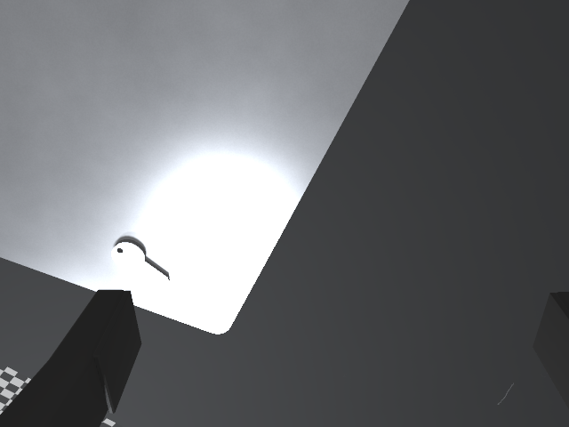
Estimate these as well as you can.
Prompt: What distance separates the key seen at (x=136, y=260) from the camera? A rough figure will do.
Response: 12 inches.

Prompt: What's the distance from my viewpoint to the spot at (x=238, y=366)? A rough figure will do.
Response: 14 inches.

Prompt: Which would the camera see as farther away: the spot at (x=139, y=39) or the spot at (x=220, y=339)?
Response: The spot at (x=220, y=339).

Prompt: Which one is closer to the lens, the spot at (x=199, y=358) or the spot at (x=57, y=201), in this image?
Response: The spot at (x=57, y=201).

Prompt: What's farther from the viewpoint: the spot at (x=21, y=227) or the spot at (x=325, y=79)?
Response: The spot at (x=21, y=227).

